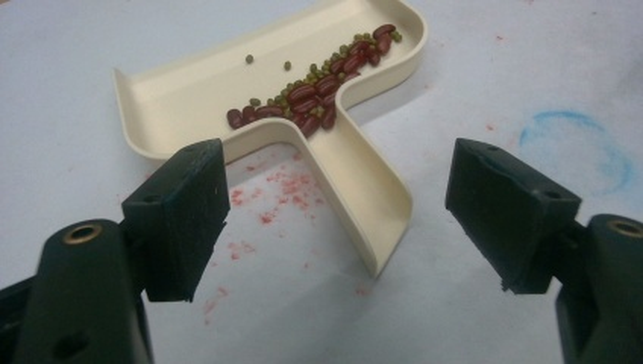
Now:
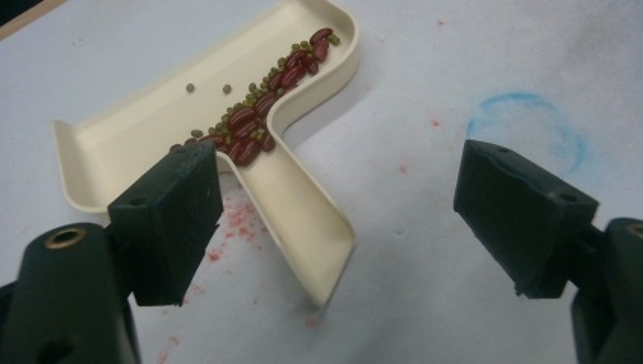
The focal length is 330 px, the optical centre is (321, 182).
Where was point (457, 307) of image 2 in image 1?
[502, 294]
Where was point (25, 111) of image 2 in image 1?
[76, 56]
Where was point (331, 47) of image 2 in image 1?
[393, 43]
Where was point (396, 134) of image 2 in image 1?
[452, 132]
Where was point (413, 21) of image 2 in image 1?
[473, 32]
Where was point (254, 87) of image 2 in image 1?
[315, 67]
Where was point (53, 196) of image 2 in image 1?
[102, 140]
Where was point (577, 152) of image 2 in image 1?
[623, 172]
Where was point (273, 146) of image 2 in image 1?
[332, 125]
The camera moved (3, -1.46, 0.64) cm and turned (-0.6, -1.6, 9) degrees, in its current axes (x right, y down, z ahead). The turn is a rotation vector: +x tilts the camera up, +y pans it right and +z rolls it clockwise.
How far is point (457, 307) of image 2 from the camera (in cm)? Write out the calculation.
Match in image 1: (502, 294)
Lens distortion: small
Without the rotation = (502, 294) rotated by (0.6, 1.6, -9) degrees = (529, 261)
Disparity in x = 529 − 457 = 72 px
Pixels from centre = 529 − 321 = 208 px
Depth = (focal length × move right − pixels from centre × move ahead) ÷ disparity = (330 × 3 − 208 × 0.64) ÷ 72 = (990 − 133.12) ÷ 72 = 856.88 ÷ 72 = 11.9 cm
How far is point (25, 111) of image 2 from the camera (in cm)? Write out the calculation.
Match in image 1: (76, 56)
Lens distortion: small
Without the rotation = (76, 56) rotated by (0.6, 1.6, -9) degrees = (73, 93)
Disparity in x = 73 − 25 = 48 px
Pixels from centre = 73 − 321 = -248 px
Depth = (focal length × move right − pixels from centre × move ahead) ÷ disparity = (330 × 3 − (-248) × 0.64) ÷ 48 = (990 − (-158.72)) ÷ 48 = 1148.72 ÷ 48 = 23.9 cm
